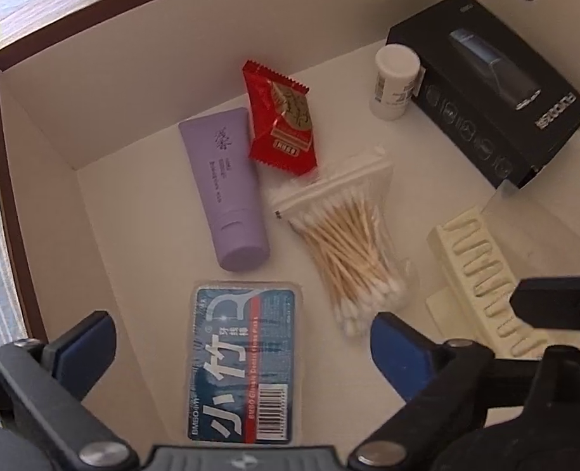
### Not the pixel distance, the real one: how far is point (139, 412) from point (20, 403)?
14.2 centimetres.

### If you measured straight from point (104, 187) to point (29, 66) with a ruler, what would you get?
9.8 centimetres.

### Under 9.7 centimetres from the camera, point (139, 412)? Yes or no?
No.

